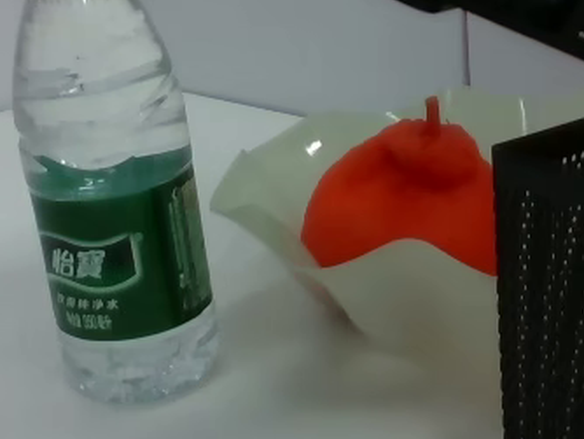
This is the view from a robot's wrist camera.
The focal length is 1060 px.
viewer distance to the pale fruit plate at pixel [282, 191]: 472 mm
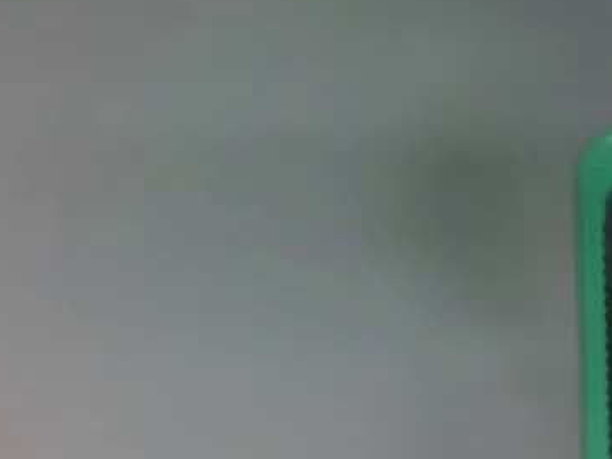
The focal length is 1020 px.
viewer distance to point [528, 293]: 242 mm
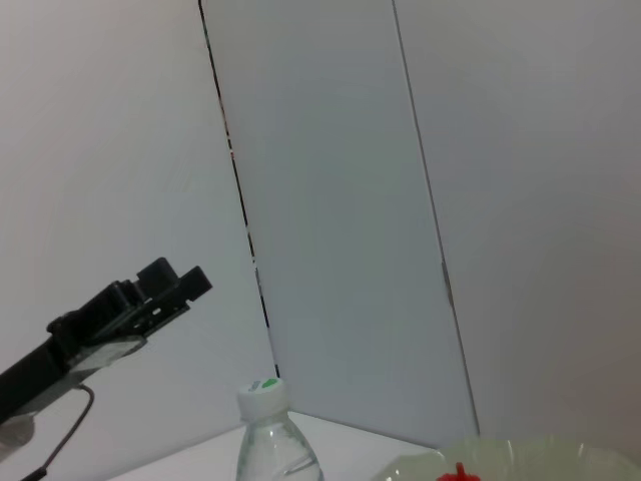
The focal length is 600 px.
viewer distance to point [240, 175]: 945 mm
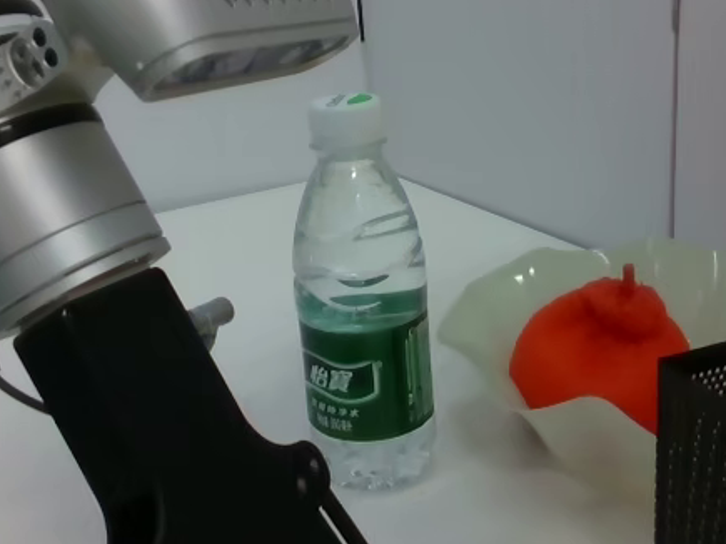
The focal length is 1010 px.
viewer distance to point [134, 241]: 277 mm
